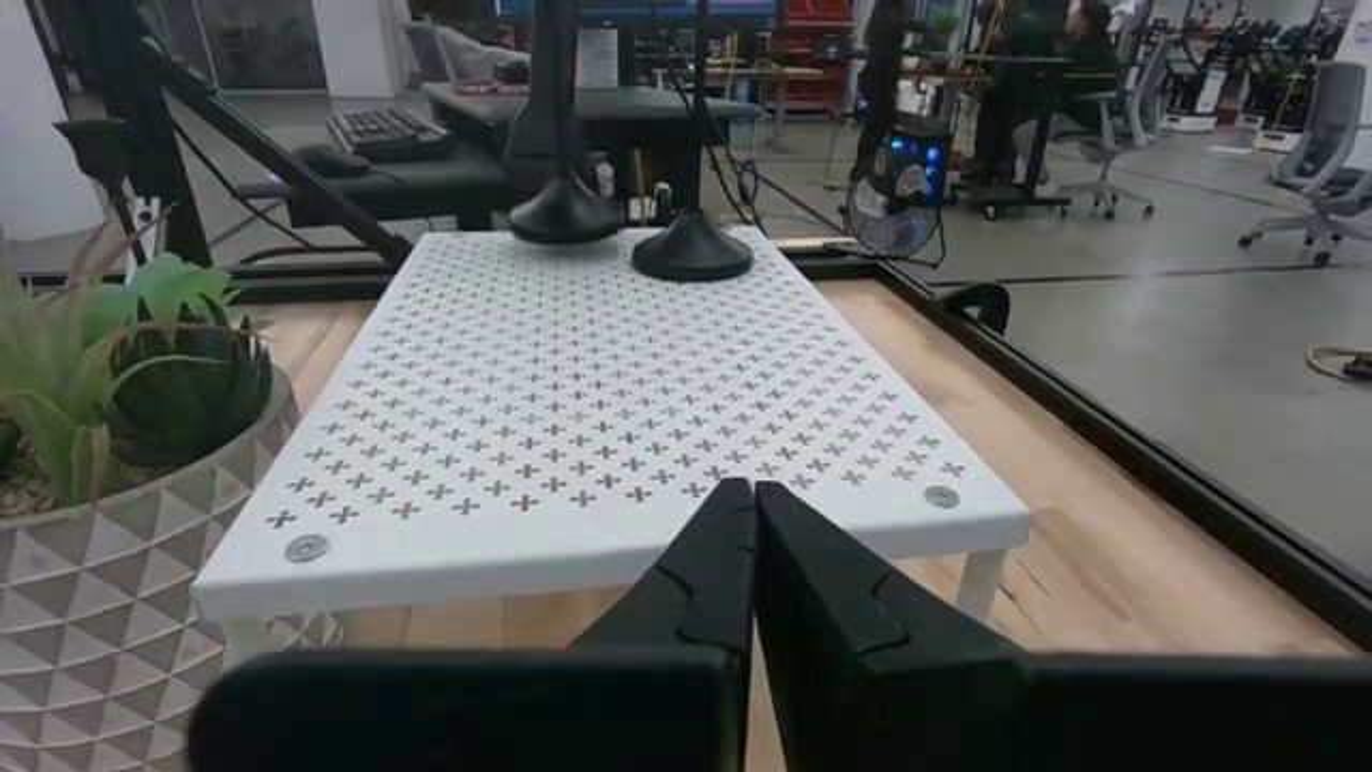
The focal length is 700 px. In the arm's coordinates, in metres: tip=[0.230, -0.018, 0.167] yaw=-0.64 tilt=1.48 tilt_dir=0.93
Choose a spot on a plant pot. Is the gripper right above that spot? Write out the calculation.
Plant pot: at (112, 650)
Going straight down, the gripper lands at: (733, 742)
Error right in the image ≈ -0.199 m
Error up in the image ≈ 0.078 m
Image right, in the arm's axes = (cos(yaw), sin(yaw)) = (cos(-0.64), sin(-0.64)) = (0.802, -0.597)
Image up, in the arm's axes = (-sin(yaw), cos(yaw)) = (0.597, 0.802)
Move = error right × image right + error up × image up = -0.199 × (0.802, -0.597) + 0.078 × (0.597, 0.802) = (-0.113, 0.181) m
New position = tip + move = (0.230, -0.018) + (-0.113, 0.181) = (0.117, 0.163) m
Length of the move = √((-0.113)² + 0.181²) = 0.213 m
Lined up (within 0.02 m)? 0.213 ≥ 0.02, so no
